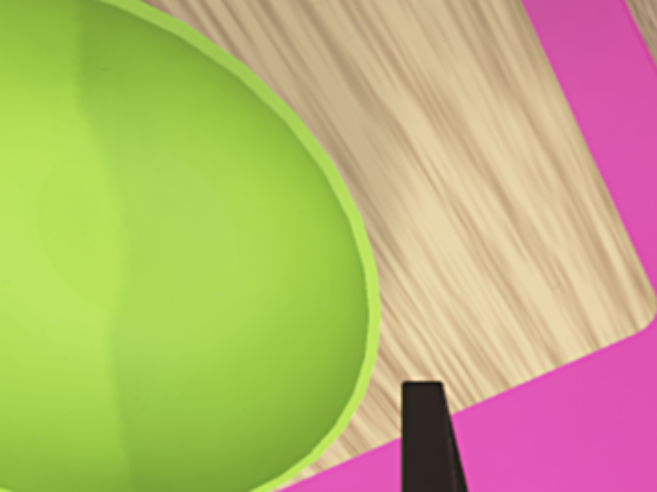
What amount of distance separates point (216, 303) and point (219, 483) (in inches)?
2.40

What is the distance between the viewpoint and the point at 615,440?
225 mm

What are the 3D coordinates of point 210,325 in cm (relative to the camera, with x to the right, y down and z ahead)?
(-4.2, 2.9, 21.1)

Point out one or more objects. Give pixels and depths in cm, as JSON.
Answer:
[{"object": "bowl", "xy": [119, 255], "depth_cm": 20.3}]

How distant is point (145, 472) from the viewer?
0.204 metres

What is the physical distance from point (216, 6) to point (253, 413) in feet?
0.430

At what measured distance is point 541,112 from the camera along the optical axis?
0.169 metres

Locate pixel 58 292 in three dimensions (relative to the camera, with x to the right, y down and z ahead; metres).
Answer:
(-0.095, 0.017, 0.211)

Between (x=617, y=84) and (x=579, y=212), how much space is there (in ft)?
0.136

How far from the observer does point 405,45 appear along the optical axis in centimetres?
16.6

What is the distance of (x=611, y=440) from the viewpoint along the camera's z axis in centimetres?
22.5

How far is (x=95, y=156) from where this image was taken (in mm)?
187

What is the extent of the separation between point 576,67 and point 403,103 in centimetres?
5.2

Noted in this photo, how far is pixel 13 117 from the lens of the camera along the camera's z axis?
18.0 centimetres

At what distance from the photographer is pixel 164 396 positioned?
0.215m
